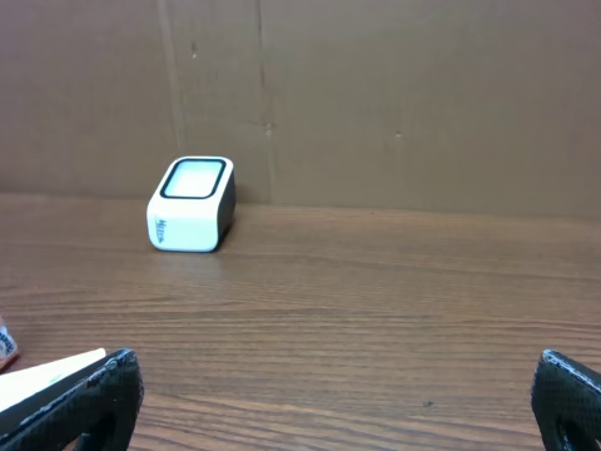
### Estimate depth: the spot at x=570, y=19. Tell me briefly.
477 mm, roughly.

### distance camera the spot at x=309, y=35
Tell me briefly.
About 552 mm from the camera.

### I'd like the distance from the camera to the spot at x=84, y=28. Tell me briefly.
Maybe 611 mm.

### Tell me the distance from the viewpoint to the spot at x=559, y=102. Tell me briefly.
Maybe 519 mm.

